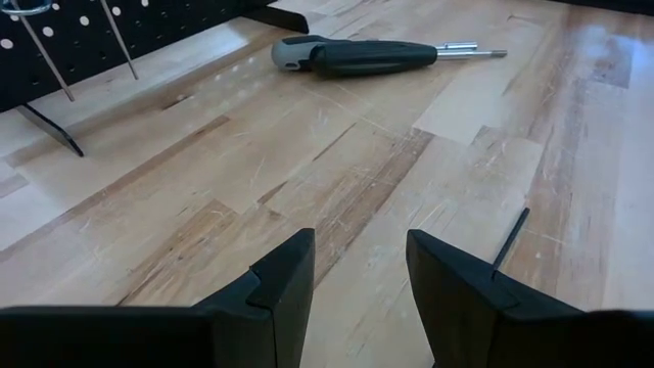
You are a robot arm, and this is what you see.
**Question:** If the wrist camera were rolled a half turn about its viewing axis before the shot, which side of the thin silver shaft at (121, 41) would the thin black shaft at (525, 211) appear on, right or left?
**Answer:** left

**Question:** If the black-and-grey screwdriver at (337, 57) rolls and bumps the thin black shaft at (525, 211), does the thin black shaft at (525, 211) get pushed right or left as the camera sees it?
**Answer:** right

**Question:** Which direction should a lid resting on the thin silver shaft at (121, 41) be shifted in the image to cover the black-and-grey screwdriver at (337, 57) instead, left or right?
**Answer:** right

